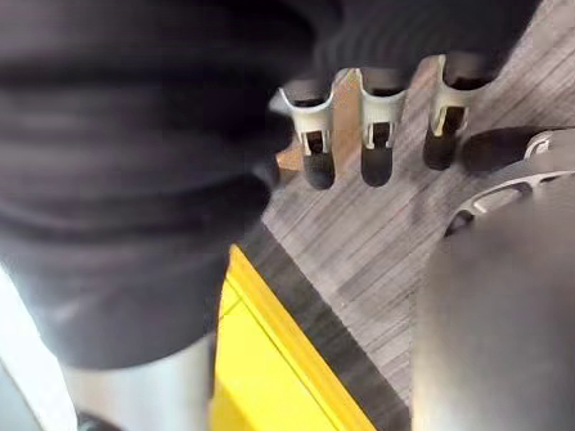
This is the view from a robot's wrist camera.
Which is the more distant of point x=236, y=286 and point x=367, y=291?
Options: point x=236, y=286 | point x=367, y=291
point x=367, y=291
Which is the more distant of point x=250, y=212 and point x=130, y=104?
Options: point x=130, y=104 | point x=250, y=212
point x=250, y=212
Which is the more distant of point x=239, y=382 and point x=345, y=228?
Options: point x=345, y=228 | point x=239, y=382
point x=345, y=228
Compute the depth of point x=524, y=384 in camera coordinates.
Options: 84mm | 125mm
84mm
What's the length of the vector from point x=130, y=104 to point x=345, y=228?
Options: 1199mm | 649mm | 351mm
649mm
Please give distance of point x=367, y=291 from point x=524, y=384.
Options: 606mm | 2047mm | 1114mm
606mm
